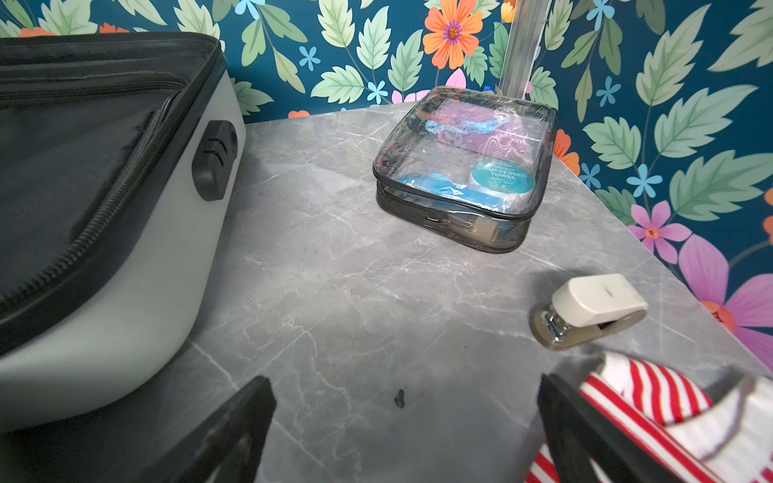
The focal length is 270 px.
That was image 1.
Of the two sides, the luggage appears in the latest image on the left.
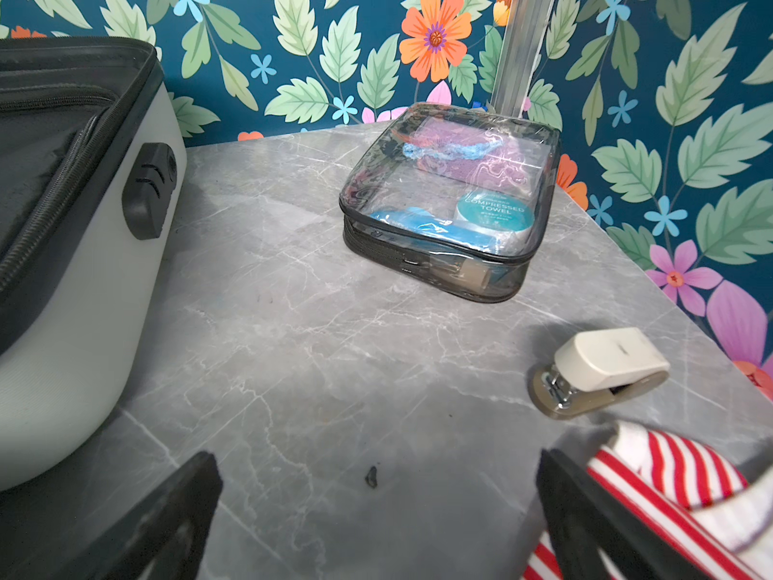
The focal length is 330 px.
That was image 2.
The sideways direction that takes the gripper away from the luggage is right.
